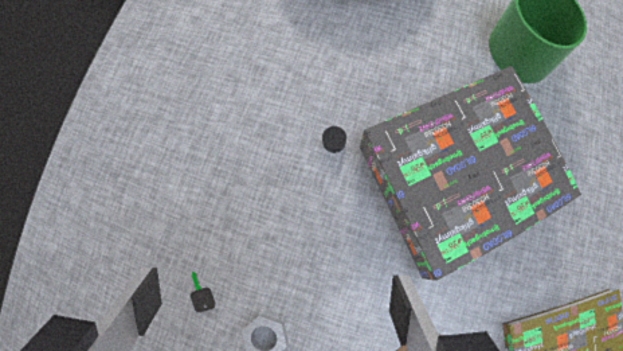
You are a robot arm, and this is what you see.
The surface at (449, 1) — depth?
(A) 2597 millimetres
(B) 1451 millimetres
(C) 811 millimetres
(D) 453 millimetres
(D)
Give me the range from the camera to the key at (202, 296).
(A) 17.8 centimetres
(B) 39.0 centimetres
(B)
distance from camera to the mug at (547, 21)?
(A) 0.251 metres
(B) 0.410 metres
(B)
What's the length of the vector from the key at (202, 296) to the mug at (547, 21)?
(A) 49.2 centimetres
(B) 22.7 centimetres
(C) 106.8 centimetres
(A)
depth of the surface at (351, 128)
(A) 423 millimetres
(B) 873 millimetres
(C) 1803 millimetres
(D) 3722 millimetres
(A)
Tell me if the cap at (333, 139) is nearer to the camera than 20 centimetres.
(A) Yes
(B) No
(B)
